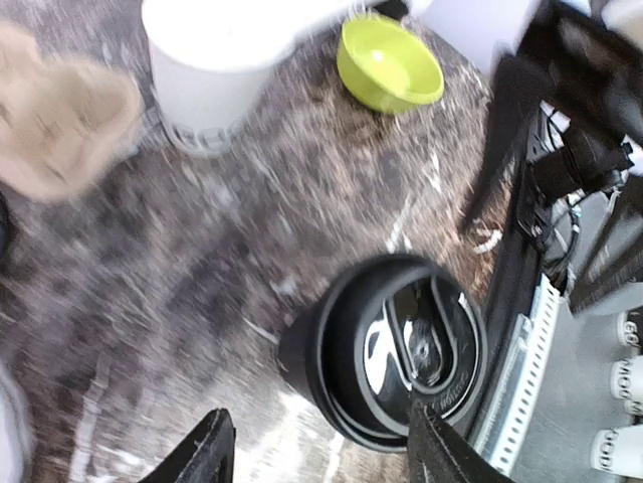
nearer the camera, the point at (135, 383) or the point at (399, 97) ... the point at (135, 383)
extra camera distance the point at (540, 227) compared to the point at (395, 443) ... 10 inches
the point at (508, 420) camera distance ... 11 inches
camera range to the point at (340, 218) ... 11 inches
the point at (340, 218) / the point at (399, 97) distance ... 5 inches
depth to the point at (546, 379) ... 12 inches
